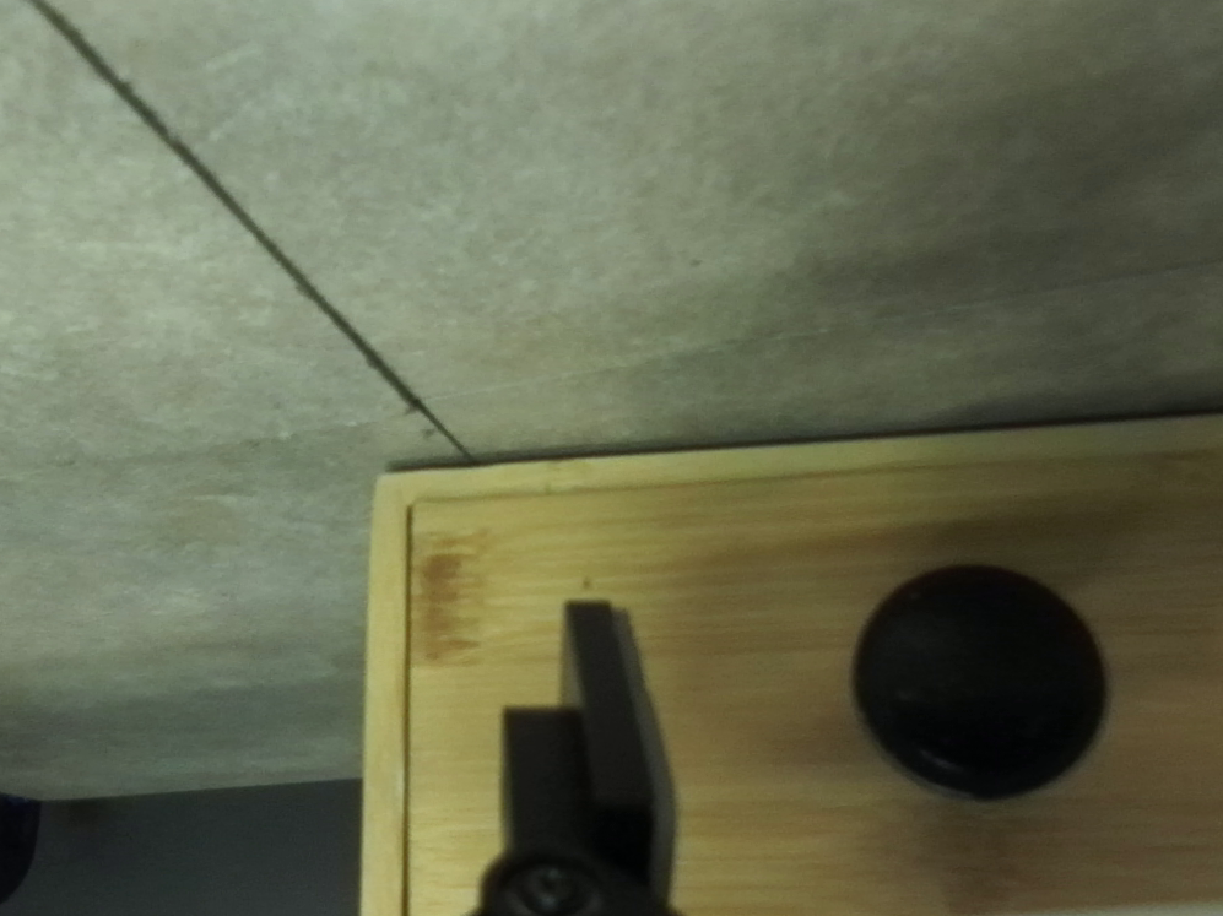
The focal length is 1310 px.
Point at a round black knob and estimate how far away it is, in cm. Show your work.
Location: (979, 681)
Endpoints: (898, 763), (1062, 598)
Size in the image = √((1062 − 898)² + (763 − 598)²) = 233 px
Physical size ≈ 3.0 cm
Distance from the camera = focal length × physical size ÷ size in the image = 1310 × 3.0 ÷ 233 = 16.9 cm
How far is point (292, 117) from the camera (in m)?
0.135
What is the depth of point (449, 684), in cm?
20.4
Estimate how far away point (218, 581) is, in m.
0.283
